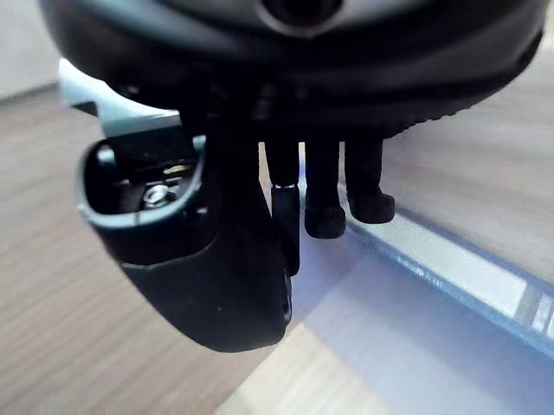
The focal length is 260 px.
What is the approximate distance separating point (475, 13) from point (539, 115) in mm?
98

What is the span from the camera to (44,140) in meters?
0.16

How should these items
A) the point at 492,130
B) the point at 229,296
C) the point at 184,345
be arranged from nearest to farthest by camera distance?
the point at 229,296 < the point at 492,130 < the point at 184,345

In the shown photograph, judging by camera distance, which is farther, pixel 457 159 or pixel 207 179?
pixel 457 159

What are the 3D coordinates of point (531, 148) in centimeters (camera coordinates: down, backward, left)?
(-2.8, -11.0, -10.7)

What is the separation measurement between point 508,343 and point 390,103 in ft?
0.79

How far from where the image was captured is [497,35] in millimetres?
43

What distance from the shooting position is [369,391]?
0.958 feet

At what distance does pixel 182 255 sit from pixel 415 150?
0.14 meters

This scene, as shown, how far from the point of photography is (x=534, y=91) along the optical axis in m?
0.10

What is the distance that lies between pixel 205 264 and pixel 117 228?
17 mm

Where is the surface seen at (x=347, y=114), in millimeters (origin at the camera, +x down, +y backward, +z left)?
(-20, -54, -13)

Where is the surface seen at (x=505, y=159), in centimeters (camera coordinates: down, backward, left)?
(-2.5, -12.0, -10.3)

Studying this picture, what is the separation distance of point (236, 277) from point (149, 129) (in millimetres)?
35

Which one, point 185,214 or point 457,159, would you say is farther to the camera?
point 457,159

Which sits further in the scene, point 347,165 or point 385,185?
point 385,185

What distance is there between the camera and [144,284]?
0.06 meters

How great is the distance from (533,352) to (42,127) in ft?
1.18

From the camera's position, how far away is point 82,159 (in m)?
0.05

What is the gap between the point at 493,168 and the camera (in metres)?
0.12

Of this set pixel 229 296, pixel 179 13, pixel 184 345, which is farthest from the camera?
pixel 184 345

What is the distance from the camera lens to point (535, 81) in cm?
9.9

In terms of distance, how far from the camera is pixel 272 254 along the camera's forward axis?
0.07 metres
